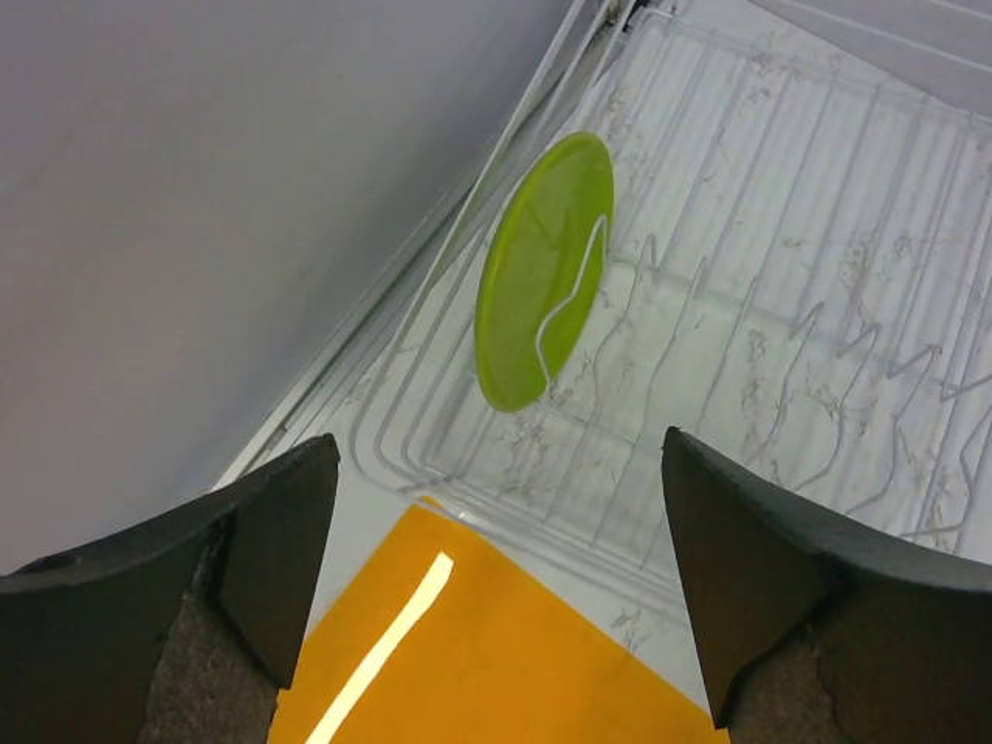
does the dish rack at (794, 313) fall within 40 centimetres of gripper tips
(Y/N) Y
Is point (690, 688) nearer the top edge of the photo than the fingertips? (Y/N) N
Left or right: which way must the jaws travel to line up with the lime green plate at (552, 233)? right
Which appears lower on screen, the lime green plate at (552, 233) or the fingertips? the fingertips
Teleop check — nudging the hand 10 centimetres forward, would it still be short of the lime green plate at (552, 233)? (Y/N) Y
